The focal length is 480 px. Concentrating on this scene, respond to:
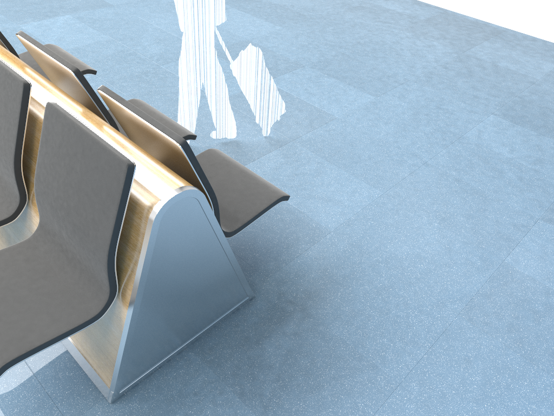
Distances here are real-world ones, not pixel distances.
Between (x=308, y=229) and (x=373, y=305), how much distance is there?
1.83 feet

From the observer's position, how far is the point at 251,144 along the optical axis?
3.13 metres

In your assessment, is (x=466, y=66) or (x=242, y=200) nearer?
(x=242, y=200)

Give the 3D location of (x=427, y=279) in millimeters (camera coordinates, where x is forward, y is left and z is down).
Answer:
(2326, -731, 348)

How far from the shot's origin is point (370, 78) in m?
4.03

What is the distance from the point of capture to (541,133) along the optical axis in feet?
11.5

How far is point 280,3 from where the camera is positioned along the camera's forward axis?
5377 millimetres

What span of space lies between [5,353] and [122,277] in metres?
0.39

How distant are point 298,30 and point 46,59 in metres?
3.25

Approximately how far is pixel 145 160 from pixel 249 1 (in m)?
4.34

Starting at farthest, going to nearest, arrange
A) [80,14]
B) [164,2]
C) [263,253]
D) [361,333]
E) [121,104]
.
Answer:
[164,2] > [80,14] > [263,253] > [361,333] > [121,104]

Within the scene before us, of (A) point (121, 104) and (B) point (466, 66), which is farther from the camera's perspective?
(B) point (466, 66)

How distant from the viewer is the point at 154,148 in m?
1.75

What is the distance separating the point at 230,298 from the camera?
2.03 m

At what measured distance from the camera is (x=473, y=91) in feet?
13.0

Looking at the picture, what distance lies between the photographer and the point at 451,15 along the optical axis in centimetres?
548

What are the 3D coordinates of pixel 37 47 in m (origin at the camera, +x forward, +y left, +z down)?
(1.95, 0.97, -0.65)

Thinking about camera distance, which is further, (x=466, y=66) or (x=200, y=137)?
(x=466, y=66)

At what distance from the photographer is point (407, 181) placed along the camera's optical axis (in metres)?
2.94

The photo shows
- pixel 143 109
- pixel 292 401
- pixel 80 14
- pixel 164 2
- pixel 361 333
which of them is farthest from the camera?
pixel 164 2

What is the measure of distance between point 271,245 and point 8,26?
11.7 feet

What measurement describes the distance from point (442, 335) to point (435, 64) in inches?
119

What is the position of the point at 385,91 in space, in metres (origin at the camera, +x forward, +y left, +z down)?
(3.87, -0.87, -0.94)
